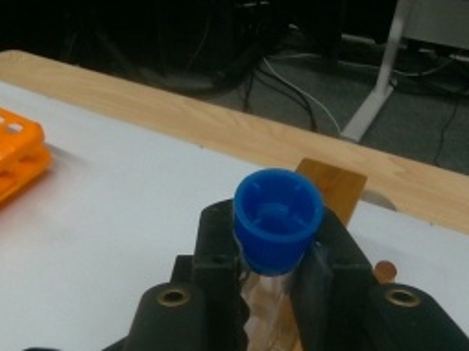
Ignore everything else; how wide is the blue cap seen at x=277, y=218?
Around 18 mm, I'd say.
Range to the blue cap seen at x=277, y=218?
Estimated at 89 mm.
